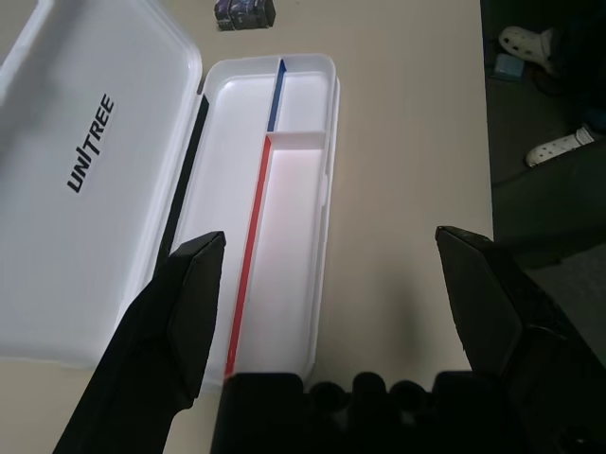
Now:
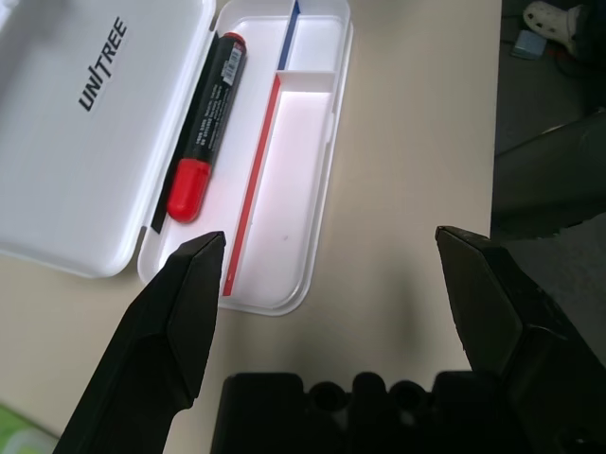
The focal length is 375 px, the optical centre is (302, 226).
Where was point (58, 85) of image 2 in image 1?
[45, 172]
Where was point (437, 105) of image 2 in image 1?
[431, 157]
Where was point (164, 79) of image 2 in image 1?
[153, 148]
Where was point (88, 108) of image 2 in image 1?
[77, 189]
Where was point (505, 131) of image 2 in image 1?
[493, 151]
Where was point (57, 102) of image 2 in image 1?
[44, 189]
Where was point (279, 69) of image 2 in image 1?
[269, 130]
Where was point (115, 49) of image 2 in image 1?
[103, 126]
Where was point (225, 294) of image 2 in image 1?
[227, 371]
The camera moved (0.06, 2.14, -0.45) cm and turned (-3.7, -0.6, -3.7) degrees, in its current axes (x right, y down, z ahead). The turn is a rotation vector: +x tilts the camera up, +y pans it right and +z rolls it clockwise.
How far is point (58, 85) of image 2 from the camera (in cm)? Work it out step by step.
Match in image 1: (45, 172)
Lens distortion: small
Without the rotation = (45, 172) rotated by (3.7, 0.6, 3.7) degrees = (52, 131)
Shift in y = 131 − 85 = 46 px
Pixels from centre = 131 − 226 = -95 px
Depth = (focal length × move down − pixels from centre × move ahead) ÷ shift = (375 × 2.14 − (-95) × (-0.45)) ÷ 46 = (802.5 − 42.75) ÷ 46 = 759.75 ÷ 46 = 16.5 cm
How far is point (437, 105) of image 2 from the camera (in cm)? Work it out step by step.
Match in image 1: (431, 157)
Lens distortion: small
Without the rotation = (431, 157) rotated by (3.7, 0.6, 3.7) degrees = (442, 140)
Shift in y = 140 − 105 = 35 px
Pixels from centre = 140 − 226 = -86 px
Depth = (focal length × move down − pixels from centre × move ahead) ÷ shift = (375 × 2.14 − (-86) × (-0.45)) ÷ 35 = (802.5 − 38.7) ÷ 35 = 763.8 ÷ 35 = 21.8 cm
